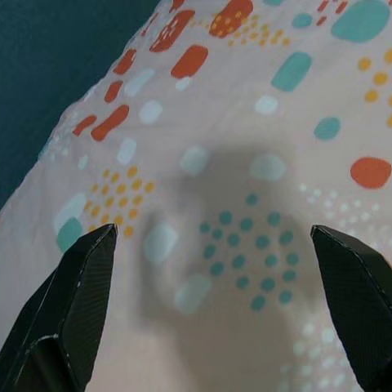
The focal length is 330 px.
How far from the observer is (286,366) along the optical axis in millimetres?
178

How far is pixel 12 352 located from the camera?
64mm

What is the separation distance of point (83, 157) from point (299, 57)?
0.16 metres

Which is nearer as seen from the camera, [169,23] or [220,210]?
[220,210]

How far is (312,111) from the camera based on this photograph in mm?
197

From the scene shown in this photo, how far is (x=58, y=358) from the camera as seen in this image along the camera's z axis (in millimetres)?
69

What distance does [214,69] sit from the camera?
0.22 meters

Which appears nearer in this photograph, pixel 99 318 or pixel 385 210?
pixel 99 318

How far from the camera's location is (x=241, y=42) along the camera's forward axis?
0.731ft

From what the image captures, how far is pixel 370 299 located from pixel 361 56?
0.17 metres

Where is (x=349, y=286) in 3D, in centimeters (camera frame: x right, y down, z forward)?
(4.2, 2.4, 9.0)

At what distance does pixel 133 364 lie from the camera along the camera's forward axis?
0.17 m

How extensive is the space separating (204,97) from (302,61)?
0.07m

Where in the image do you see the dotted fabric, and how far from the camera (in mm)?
(253, 187), 189 mm

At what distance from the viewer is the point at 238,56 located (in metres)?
0.22

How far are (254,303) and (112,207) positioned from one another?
100mm

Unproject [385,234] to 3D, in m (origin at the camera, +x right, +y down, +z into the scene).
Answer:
(0.106, 0.022, 0.186)

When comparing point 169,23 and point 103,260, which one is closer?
point 103,260
